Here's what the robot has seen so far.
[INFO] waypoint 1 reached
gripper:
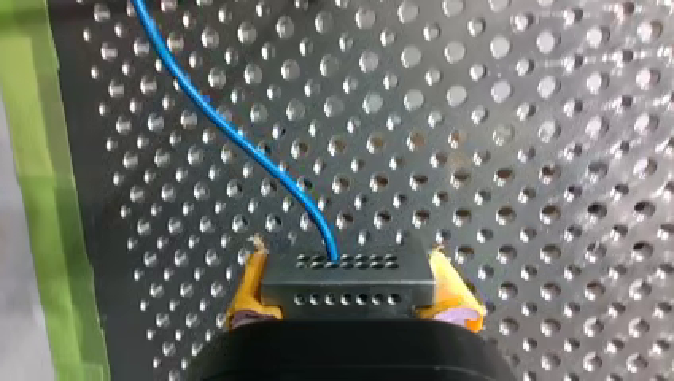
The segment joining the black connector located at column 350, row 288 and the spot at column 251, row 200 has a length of sixteen centimetres.
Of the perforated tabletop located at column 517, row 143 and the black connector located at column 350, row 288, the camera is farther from the perforated tabletop.
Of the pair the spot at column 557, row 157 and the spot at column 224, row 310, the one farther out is the spot at column 224, row 310.
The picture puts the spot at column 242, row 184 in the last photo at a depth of twenty-six centimetres.
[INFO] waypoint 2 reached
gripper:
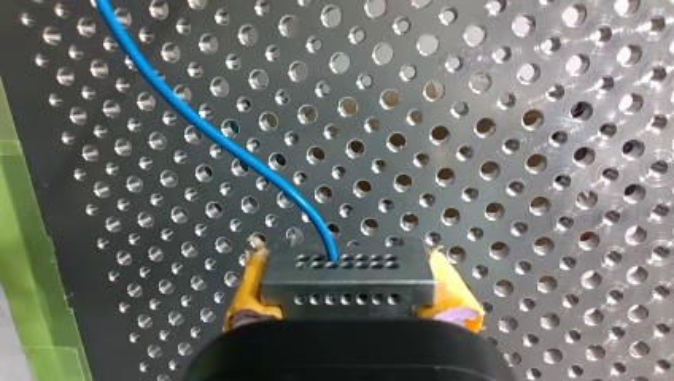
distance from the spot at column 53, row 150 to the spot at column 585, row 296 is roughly twenty-eight centimetres
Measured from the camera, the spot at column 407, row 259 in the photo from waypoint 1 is twelve centimetres away.
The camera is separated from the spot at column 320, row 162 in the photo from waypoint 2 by twenty-four centimetres.
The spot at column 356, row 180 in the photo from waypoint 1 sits twenty-five centimetres from the camera.
